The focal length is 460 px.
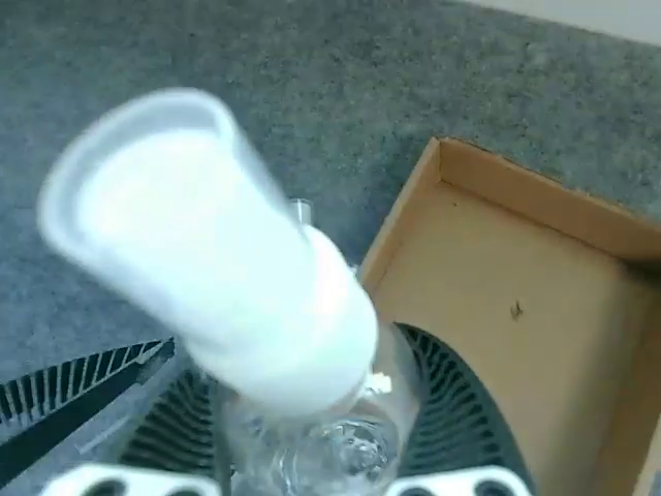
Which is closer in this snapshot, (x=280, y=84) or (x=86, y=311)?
(x=86, y=311)

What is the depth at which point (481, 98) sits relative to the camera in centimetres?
31.3

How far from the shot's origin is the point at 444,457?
0.272 feet

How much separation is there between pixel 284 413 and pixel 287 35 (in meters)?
0.320

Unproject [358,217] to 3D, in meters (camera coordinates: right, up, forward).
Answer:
(0.011, 0.020, 0.294)

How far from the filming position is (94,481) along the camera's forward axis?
73mm

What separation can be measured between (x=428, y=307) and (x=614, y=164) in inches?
5.79

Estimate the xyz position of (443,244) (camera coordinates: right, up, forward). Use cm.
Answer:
(6.1, 0.3, 28.1)

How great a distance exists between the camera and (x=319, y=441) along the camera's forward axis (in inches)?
3.73

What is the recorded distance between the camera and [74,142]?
0.333 meters

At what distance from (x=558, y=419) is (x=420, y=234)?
12.4cm

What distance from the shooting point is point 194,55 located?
349 millimetres

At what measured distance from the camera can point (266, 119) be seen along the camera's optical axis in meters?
0.325

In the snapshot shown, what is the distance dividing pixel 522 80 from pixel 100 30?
0.321 m

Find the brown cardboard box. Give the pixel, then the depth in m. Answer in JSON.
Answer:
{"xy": [516, 300], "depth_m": 0.266}

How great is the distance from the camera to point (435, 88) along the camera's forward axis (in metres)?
0.319

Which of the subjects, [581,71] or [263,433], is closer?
[263,433]

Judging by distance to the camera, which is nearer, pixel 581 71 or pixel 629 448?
pixel 629 448
